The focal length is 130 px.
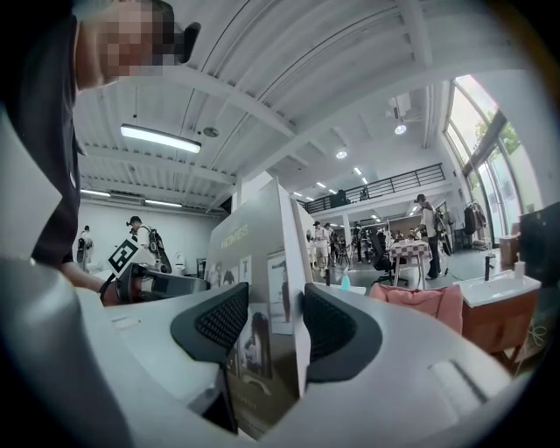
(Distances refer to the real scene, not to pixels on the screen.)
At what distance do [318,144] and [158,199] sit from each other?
6.995m

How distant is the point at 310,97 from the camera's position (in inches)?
48.34

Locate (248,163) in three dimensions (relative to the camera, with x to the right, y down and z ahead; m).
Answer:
(-0.620, -1.106, 2.504)

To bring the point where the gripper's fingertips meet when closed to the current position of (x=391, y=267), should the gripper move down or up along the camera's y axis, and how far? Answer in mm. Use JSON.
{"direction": "down", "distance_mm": 759}

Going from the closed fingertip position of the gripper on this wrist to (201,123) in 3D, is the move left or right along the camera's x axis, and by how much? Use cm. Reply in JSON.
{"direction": "left", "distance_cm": 106.7}

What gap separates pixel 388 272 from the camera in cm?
188.0

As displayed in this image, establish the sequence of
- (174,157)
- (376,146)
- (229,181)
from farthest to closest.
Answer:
1. (376,146)
2. (229,181)
3. (174,157)

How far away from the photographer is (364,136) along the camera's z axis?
4982 mm

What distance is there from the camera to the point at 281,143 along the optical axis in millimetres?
1838

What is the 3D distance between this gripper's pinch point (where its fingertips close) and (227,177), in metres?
3.148

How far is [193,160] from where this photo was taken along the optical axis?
2219 mm

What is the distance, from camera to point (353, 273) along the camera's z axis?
307.3cm

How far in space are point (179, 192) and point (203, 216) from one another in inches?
57.71

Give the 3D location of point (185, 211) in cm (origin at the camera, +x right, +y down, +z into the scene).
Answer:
(-340.5, -24.4, 419.6)

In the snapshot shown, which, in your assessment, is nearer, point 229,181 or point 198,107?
point 198,107

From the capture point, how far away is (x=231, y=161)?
2428 millimetres

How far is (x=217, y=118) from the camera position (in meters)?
1.275

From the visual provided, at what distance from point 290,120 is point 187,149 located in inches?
58.36

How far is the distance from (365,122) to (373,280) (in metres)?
5.799

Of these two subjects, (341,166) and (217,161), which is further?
(341,166)

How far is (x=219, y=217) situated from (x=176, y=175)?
2.689m

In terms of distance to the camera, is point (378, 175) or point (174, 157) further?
point (378, 175)

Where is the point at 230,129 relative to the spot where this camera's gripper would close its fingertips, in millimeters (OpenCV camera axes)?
(-699, -1343, 1549)

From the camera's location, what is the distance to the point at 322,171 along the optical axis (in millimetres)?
6914

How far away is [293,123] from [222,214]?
4.433 meters

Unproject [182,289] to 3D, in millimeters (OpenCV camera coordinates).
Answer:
(-124, 92, 135)

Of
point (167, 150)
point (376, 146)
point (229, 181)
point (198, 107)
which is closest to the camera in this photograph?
point (198, 107)
